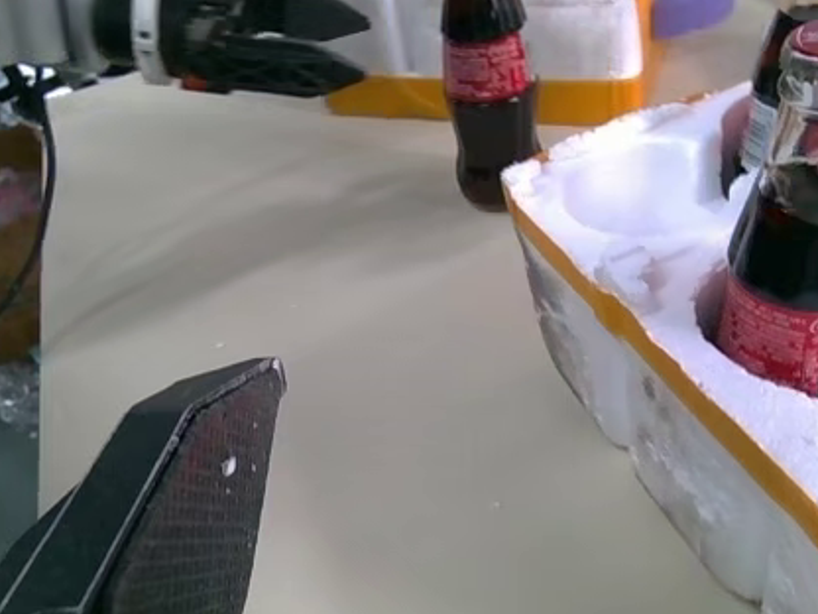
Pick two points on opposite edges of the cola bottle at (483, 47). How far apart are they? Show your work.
True size: about 4.1 cm
Opposite edges: (446, 52), (522, 42)
Size in pixels = sqrt((522 - 446)^2 + (52 - 42)^2) = 77 px
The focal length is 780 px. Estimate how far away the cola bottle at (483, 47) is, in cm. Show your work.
Distance = focal length * true size / size in pixels = 780 * 4.1 / 77 = 41.5 cm
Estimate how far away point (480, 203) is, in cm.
48.6
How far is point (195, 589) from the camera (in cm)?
7.1
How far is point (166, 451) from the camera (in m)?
0.070
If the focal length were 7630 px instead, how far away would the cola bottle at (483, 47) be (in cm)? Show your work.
Distance = focal length * true size / size in pixels = 7630 * 4.1 / 77 = 406.3 cm
